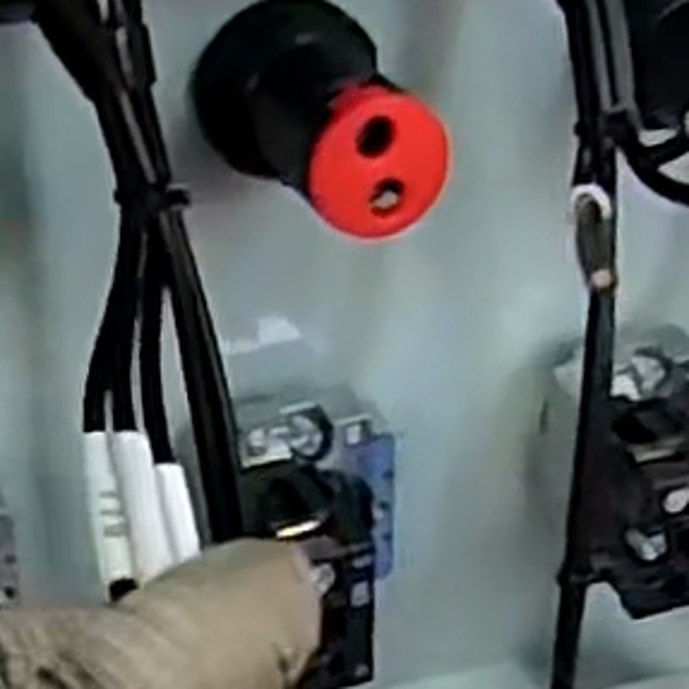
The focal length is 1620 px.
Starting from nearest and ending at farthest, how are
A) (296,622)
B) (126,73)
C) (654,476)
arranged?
(296,622)
(126,73)
(654,476)

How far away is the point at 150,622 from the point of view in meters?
0.167

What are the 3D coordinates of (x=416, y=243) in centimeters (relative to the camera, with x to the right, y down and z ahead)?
(1.2, -1.7, 27.7)

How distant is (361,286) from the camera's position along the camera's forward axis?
0.910 feet

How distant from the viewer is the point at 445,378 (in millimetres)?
290

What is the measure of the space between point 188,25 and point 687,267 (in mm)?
110

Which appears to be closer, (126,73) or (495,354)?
(126,73)

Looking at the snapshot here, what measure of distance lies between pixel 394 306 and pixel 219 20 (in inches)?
2.40

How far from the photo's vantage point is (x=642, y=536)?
275 mm

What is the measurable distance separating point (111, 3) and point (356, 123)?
3.7cm

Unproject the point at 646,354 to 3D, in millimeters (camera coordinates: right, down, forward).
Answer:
(53, 2, 292)

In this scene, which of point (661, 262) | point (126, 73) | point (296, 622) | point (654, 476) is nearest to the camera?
point (296, 622)

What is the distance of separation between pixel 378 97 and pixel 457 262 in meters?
0.063

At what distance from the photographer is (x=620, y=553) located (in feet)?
0.914

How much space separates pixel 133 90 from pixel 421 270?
0.081 m

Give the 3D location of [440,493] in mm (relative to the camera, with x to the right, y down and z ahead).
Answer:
(18, 28, 302)

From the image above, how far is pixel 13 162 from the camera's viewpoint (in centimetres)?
24.1

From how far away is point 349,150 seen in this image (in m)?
0.222

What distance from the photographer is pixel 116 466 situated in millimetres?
196

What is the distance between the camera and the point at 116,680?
0.532 ft

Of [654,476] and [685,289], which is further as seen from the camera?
[685,289]

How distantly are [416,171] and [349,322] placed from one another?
0.183 feet
